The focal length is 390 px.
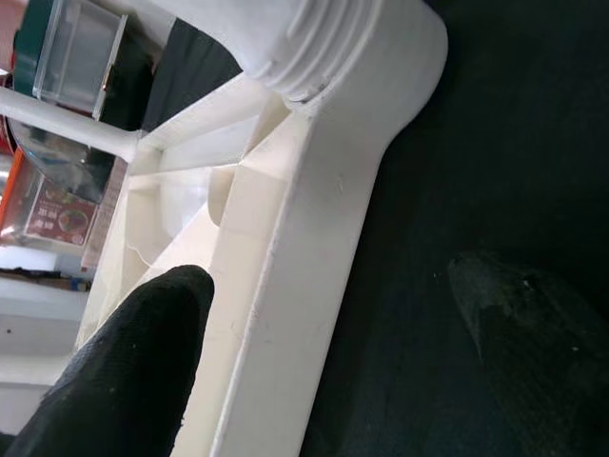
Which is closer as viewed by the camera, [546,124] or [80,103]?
[546,124]

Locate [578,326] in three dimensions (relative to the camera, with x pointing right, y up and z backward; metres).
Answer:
(0.043, -0.015, -0.062)

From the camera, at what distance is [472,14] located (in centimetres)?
13.8

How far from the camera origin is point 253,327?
0.445ft

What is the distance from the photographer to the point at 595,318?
0.065 meters

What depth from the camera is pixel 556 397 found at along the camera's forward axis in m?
0.063

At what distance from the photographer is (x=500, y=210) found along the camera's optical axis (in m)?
0.115

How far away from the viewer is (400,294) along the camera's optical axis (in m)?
0.139

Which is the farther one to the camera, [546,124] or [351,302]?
[351,302]

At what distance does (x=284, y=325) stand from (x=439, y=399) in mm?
56

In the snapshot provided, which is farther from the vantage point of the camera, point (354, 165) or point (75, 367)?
point (354, 165)

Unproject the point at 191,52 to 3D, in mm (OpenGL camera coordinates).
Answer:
(-152, 234, -508)

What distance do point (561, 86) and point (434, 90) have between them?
45mm

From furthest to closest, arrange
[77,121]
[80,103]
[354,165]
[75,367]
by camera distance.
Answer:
[80,103] → [77,121] → [354,165] → [75,367]

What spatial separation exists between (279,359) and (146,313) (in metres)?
0.081

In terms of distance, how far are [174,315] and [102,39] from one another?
105.1cm

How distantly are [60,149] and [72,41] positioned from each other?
350 mm

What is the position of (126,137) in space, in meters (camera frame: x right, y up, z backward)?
(-0.240, 0.125, -0.516)

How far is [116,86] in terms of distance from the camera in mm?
926

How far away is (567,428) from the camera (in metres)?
0.061

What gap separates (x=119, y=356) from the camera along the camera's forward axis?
0.063 m

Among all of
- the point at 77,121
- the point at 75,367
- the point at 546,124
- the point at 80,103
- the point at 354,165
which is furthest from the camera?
the point at 80,103

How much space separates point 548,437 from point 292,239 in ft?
0.302
